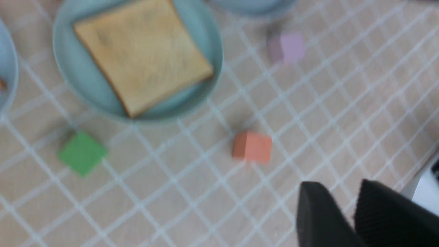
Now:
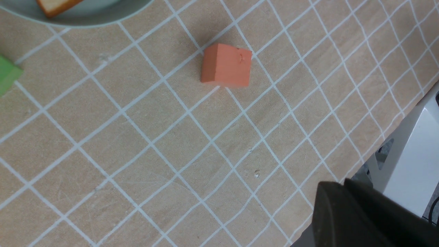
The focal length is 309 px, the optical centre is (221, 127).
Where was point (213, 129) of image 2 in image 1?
[240, 194]
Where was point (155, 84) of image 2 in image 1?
[199, 159]
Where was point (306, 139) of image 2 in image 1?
hidden
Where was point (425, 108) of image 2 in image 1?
[422, 179]
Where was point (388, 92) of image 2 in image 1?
[387, 164]
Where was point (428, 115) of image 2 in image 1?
[425, 186]
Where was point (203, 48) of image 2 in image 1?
[235, 132]
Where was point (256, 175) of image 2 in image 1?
[276, 232]
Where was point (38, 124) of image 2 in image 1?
[115, 189]
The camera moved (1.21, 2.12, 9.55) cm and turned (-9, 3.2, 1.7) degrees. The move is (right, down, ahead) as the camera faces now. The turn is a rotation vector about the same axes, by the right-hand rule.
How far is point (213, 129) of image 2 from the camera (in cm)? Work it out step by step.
Same point in image 1: (240, 194)
Lens distortion: small
Corrected for the turn = (240, 194) rotated by (9, -3.2, -1.7) degrees = (224, 144)
Parallax in y = 144 - 129 = 15 px
Pixels from centre = 144 - 127 = 17 px
Depth = (focal length · move down - pixels from centre · move ahead) / parallax = (309 · 2.12 - 17 · 9.55) / 15 = (655.08 - 162.35) / 15 = 492.73 / 15 = 32.8 cm
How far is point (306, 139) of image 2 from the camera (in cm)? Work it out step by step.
Same point in image 1: hidden, so can't triangulate
Estimated depth ≈ 37.6 cm
